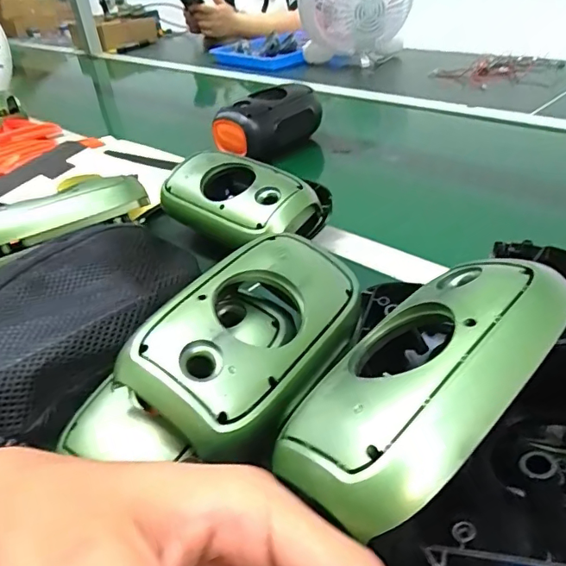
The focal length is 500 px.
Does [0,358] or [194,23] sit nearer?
[0,358]

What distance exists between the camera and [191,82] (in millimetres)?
1436

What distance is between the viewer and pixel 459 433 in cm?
18.8

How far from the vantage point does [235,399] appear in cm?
24.9

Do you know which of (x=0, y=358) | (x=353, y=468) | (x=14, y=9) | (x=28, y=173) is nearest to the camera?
(x=353, y=468)

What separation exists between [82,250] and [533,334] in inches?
12.47

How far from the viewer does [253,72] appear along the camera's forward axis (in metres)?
1.241

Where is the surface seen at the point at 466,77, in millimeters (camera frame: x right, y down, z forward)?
(354, -397, 960)

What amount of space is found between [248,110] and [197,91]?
2.847 ft

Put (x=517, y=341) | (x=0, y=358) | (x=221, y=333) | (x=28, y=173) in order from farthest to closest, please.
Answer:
(x=28, y=173), (x=0, y=358), (x=221, y=333), (x=517, y=341)

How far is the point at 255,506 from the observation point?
151mm

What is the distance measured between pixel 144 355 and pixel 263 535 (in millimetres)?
131

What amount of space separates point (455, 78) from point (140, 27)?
114.8cm

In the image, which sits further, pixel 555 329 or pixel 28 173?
pixel 28 173

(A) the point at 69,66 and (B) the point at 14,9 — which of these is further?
(B) the point at 14,9

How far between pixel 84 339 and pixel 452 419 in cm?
23.0

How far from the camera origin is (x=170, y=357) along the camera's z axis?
0.841ft

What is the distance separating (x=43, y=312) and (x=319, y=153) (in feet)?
1.657

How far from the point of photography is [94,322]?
326mm

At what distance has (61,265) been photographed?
0.372 m

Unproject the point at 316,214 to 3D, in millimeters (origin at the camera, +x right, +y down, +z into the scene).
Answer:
(31, -64, 467)

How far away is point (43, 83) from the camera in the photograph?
1.666 metres

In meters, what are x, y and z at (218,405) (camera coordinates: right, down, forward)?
(-0.032, 0.060, 0.245)
